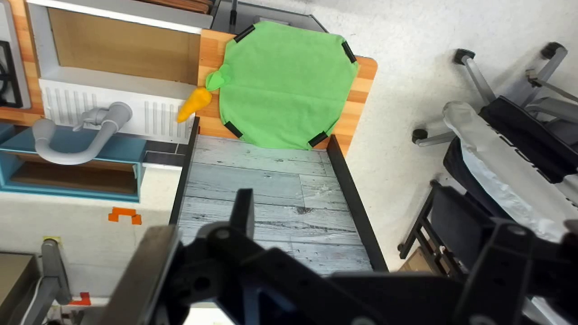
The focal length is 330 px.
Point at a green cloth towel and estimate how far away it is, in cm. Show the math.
Position in the image: (283, 77)
Edges: (211, 73), (346, 100)
Size in pixels = √((346 - 211)² + (100 - 73)²) = 138 px
Actual size ≈ 31.4 cm
Distance = focal length · actual size / size in pixels = 330 · 31.4 / 138 = 75.1 cm
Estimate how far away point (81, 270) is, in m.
1.878
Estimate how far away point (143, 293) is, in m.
0.085
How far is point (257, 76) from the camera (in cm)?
74.5
